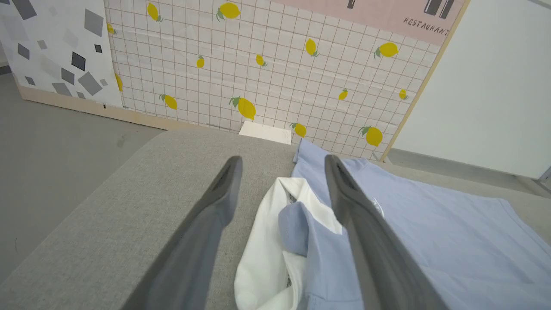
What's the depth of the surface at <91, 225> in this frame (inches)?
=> About 9.2in
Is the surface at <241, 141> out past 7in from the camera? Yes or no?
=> Yes
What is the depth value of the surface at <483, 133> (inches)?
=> About 41.3in
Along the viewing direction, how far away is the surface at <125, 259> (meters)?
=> About 0.208m
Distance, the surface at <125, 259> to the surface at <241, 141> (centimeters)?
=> About 26.5cm
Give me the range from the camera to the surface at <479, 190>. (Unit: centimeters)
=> About 43.1cm
